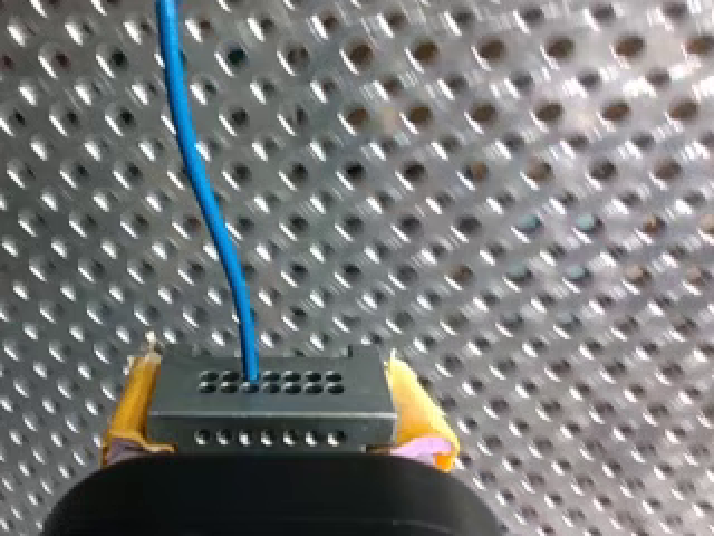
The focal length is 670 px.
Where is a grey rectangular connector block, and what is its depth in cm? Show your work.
Position in the image: (315, 407)
Edge pixels: (155, 399), (391, 399)
Apparent size = 391 − 155 = 236 px
True size ≈ 3.9 cm
Distance = focal length × true size / apparent size = 670 × 3.9 / 236 = 11.1 cm
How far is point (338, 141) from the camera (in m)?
0.23
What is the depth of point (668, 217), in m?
0.23
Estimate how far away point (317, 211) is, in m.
0.24
